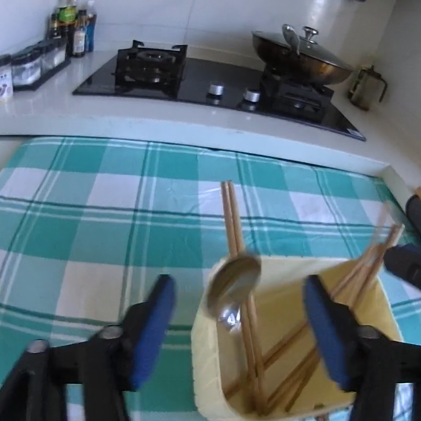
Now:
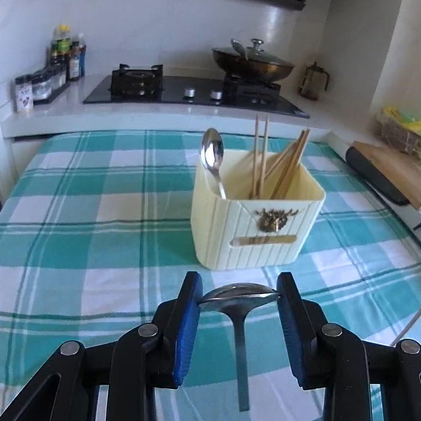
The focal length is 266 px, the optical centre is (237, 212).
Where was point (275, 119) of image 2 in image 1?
[324, 139]
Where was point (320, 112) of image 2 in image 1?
[373, 128]
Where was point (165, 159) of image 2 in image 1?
[169, 198]
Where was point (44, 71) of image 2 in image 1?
[33, 48]
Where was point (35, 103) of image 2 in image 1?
[17, 89]
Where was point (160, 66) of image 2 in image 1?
[184, 47]
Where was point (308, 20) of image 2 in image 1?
[368, 14]
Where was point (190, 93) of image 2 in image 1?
[217, 90]
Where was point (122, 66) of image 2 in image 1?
[135, 43]
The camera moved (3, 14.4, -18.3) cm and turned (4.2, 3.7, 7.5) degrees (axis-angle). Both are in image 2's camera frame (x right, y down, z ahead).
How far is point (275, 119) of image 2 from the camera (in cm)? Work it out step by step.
Match in image 1: (324, 139)
Lens distortion: too large to triangulate
Estimated depth ≈ 79.1 cm
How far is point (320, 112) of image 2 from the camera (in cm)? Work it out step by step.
Match in image 1: (373, 128)
Lens distortion: too large to triangulate
Estimated depth ≈ 101.2 cm
